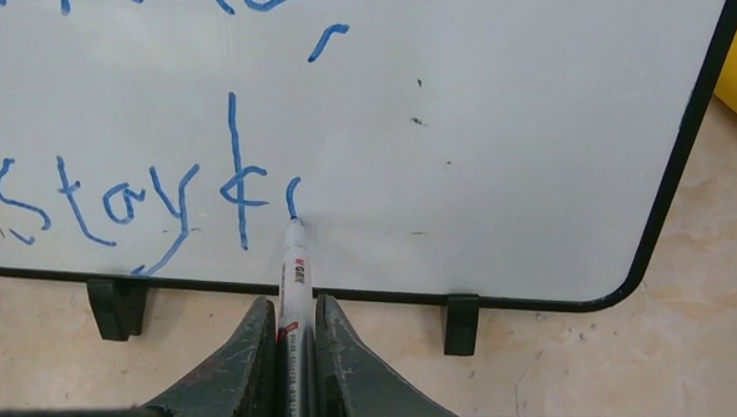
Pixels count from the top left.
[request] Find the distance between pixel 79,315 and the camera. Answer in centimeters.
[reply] 25.4 centimeters
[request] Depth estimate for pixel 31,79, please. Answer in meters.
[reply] 0.197 meters
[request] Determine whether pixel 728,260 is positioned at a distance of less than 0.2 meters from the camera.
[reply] No
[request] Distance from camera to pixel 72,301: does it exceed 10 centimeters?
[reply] Yes
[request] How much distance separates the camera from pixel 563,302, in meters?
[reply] 0.236 meters
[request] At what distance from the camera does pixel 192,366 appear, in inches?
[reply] 9.7 inches
